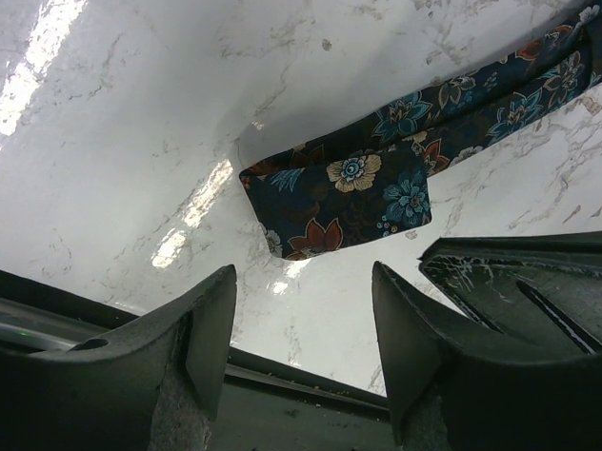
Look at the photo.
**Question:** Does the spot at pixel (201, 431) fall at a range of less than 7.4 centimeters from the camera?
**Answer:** No.

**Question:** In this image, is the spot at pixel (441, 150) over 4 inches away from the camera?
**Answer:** Yes.

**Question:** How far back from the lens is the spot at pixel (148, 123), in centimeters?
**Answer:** 17.7 centimeters.

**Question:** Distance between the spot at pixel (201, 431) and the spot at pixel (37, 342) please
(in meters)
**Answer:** 0.161 meters.

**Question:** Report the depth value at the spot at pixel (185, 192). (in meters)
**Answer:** 0.199 meters.

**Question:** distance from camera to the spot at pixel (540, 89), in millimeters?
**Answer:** 222 millimeters.

